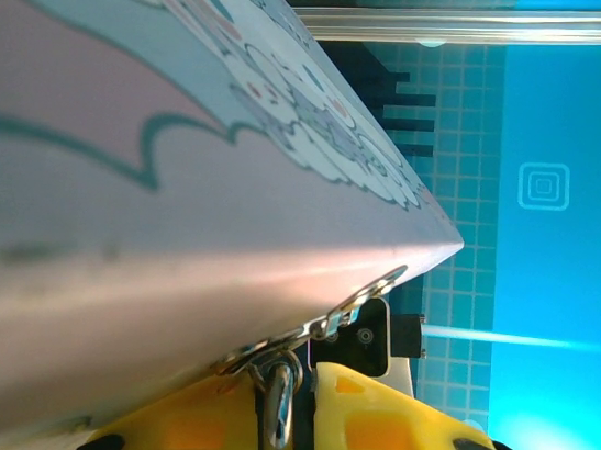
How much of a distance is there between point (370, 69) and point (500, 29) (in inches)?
8.40

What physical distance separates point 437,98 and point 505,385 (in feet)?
1.555

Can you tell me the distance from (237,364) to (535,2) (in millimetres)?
794

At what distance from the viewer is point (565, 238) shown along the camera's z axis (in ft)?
2.255

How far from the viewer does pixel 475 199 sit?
0.706m

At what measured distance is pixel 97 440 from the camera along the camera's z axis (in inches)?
2.37

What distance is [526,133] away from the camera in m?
0.709

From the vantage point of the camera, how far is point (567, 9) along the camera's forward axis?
0.686 m

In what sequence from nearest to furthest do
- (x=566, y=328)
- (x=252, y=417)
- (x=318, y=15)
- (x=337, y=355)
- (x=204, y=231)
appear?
(x=204, y=231) < (x=252, y=417) < (x=337, y=355) < (x=566, y=328) < (x=318, y=15)

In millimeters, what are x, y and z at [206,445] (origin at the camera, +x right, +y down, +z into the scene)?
(-14, 32, 61)

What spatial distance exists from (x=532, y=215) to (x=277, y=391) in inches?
28.77

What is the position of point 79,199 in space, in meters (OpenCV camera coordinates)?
(-0.017, -0.002, 0.033)

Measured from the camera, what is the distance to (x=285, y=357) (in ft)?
0.248

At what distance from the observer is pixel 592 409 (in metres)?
0.656

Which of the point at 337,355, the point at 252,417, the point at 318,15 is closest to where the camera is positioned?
the point at 252,417

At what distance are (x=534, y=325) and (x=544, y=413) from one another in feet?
0.435

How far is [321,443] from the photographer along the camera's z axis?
62mm

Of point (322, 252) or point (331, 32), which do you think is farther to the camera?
point (331, 32)

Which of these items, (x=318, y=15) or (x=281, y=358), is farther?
(x=318, y=15)

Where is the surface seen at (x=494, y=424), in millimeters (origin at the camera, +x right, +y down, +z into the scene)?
(301, 309, 666)

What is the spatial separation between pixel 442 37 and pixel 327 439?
30.54 inches

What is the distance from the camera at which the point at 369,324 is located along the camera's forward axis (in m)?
0.224

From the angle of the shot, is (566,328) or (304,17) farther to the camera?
(304,17)
